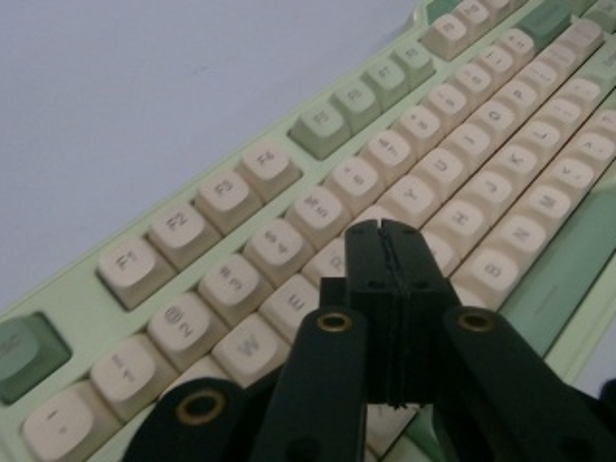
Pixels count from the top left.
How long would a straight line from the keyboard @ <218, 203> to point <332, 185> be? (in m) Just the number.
0.039

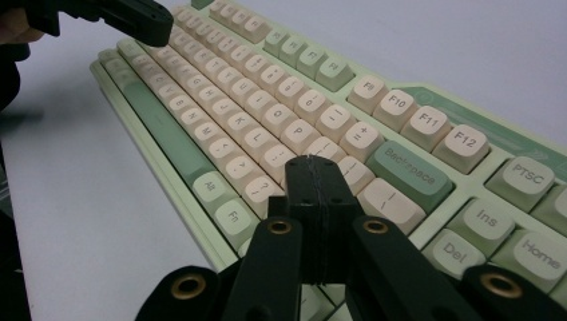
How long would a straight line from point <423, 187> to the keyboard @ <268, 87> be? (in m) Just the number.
0.111

